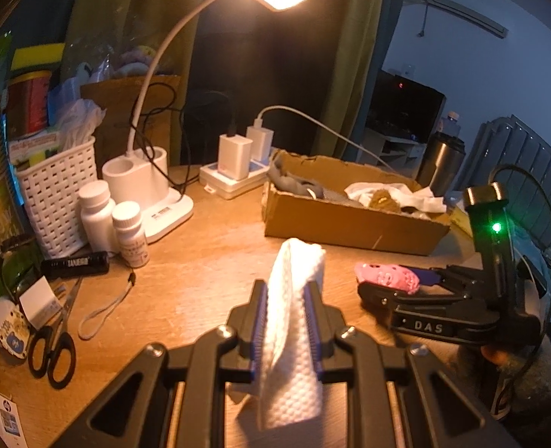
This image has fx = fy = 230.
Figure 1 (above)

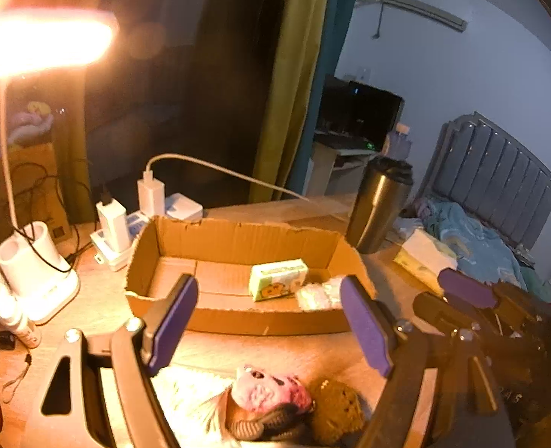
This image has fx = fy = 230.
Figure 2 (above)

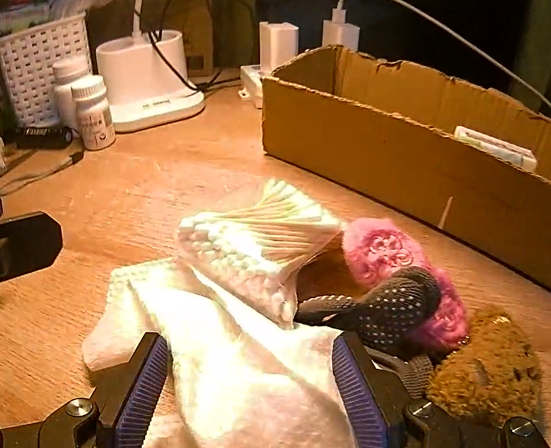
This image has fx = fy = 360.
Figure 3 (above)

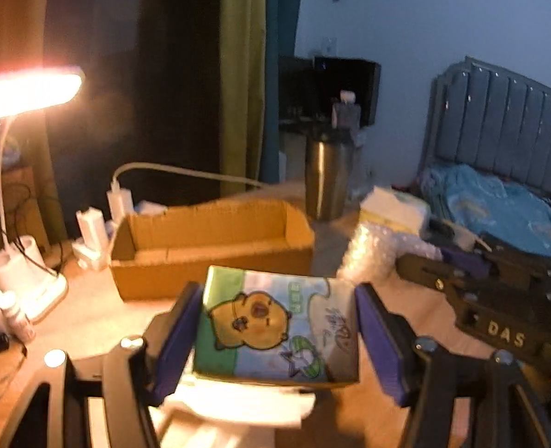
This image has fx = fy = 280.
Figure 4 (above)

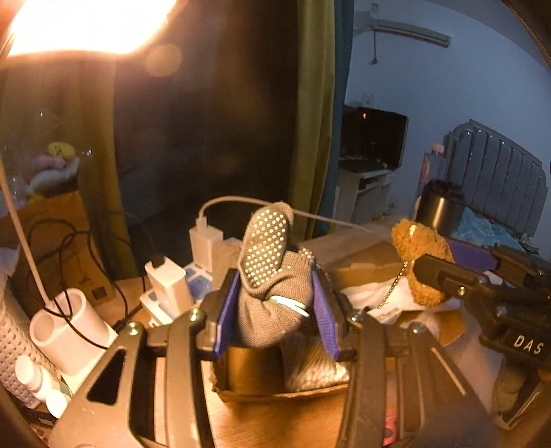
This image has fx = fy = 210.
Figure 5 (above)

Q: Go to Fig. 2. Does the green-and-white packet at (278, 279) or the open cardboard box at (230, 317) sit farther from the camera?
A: The green-and-white packet
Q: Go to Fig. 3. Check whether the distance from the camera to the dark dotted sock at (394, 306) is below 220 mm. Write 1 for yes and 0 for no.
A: 1
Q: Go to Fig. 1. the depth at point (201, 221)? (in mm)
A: 283 mm
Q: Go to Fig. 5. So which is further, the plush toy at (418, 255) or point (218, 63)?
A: Point (218, 63)
